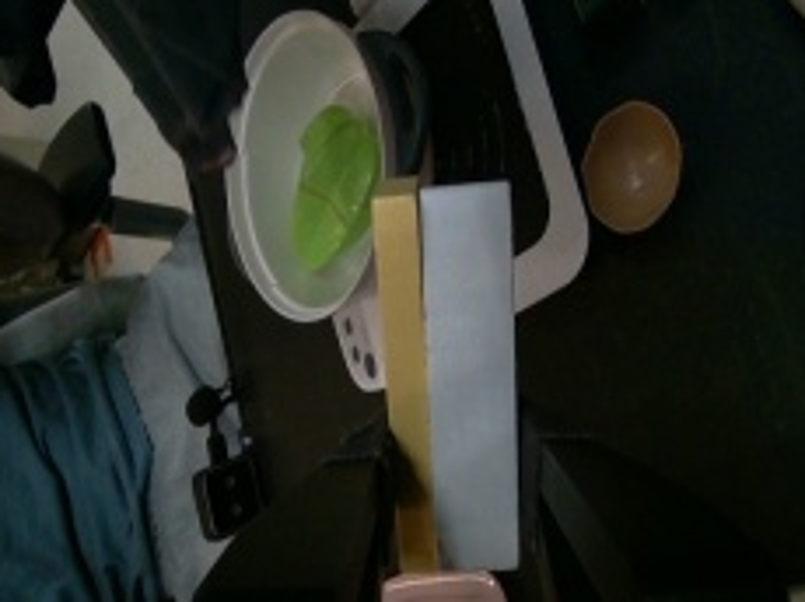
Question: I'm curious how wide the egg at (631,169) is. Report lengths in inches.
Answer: 1.7 in

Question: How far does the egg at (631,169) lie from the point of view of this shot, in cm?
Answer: 25.6 cm

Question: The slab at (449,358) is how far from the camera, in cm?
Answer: 12.2 cm

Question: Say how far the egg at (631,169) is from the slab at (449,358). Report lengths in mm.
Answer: 176 mm

